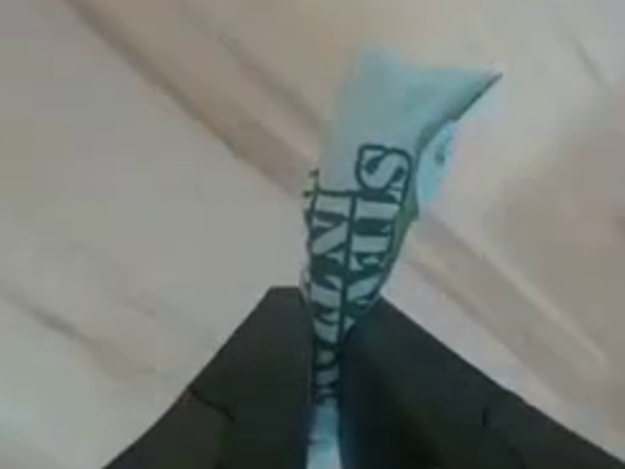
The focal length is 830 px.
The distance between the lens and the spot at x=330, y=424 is 100 mm.
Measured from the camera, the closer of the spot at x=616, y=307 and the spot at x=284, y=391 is the spot at x=284, y=391.
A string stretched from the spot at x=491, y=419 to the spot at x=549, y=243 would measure 101 mm.
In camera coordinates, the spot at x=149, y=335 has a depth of 155 mm.
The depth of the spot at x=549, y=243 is 168 mm.
